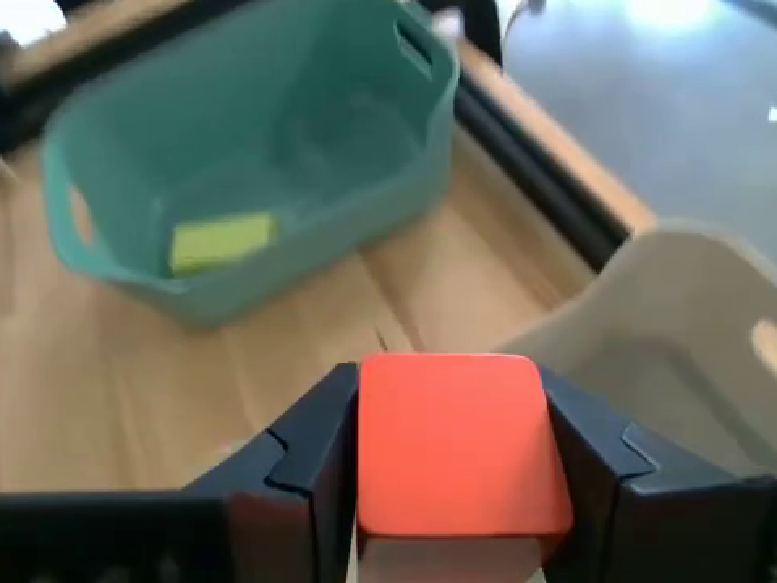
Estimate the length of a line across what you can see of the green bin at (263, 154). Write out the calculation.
True span ≈ 21.0 cm
Edge pixels: (56, 253), (451, 47)
Span in pixels = √((451 - 56)² + (253 - 47)²) = 445 px
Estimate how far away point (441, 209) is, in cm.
30.6
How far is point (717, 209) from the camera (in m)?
1.239
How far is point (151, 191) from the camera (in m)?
0.340
